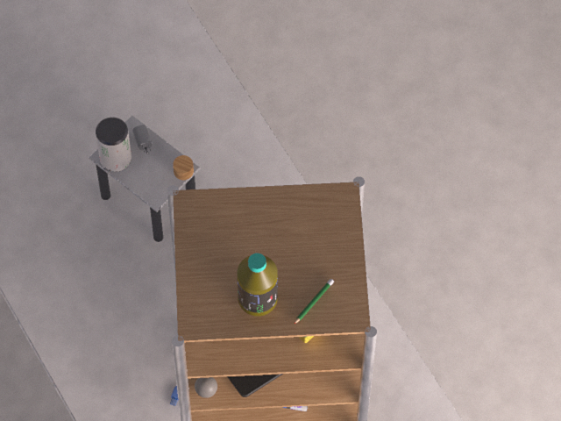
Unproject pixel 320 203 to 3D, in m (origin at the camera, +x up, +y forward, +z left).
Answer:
(0.012, 3.732, -0.071)

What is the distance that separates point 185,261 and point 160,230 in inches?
28.41

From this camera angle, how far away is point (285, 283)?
12.012ft

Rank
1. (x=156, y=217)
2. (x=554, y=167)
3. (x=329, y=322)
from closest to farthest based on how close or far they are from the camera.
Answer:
(x=329, y=322)
(x=156, y=217)
(x=554, y=167)

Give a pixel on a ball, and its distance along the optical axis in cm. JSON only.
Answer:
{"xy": [206, 387], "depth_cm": 388.3}

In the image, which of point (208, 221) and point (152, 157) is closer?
point (208, 221)

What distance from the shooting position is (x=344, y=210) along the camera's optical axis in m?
3.727

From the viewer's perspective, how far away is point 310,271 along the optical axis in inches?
144.57

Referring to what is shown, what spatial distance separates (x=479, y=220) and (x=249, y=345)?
70.00 inches

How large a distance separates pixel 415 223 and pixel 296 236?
5.832 feet

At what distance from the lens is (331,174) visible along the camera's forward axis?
5515 millimetres

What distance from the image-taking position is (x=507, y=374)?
5260mm

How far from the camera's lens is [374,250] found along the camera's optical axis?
5.415 metres

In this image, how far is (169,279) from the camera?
4.398m

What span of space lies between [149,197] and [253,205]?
1.987 feet

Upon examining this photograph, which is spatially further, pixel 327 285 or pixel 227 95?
pixel 227 95

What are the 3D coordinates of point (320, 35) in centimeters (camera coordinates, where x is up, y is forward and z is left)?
(47.9, 570.9, -10.9)

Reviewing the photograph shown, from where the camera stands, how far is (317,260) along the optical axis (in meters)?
3.682

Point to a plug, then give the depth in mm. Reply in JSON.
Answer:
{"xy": [142, 138], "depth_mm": 4326}
